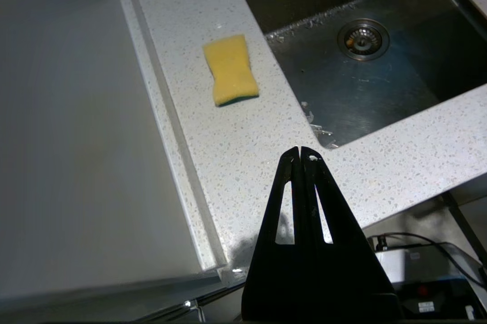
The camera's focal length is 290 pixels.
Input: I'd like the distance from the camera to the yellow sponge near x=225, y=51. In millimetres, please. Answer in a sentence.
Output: Seen from the camera, the yellow sponge near x=225, y=51 lies at a depth of 398 mm.
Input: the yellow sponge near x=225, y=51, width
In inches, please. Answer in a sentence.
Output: The span of the yellow sponge near x=225, y=51 from edge to edge is 2.0 in.
